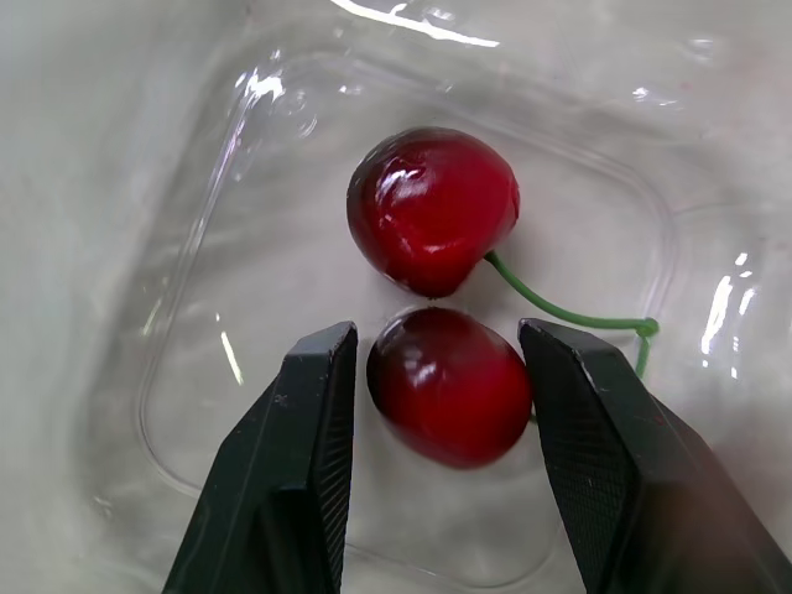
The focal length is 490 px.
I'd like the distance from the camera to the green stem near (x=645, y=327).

~10.6 centimetres.

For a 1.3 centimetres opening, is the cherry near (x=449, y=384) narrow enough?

Nope.

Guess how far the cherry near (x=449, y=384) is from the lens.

~8.2 centimetres.

